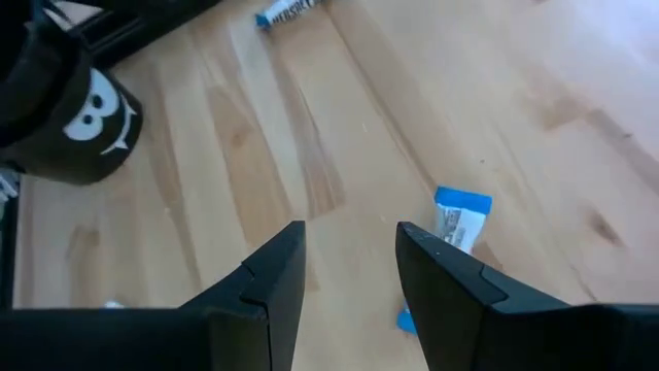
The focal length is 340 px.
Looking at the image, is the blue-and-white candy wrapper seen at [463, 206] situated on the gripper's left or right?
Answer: right
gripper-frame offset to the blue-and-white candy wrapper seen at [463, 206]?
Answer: right: 7.4 centimeters, then down: 2.9 centimeters, then forward: 9.4 centimeters
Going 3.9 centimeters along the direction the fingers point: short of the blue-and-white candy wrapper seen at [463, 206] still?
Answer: yes
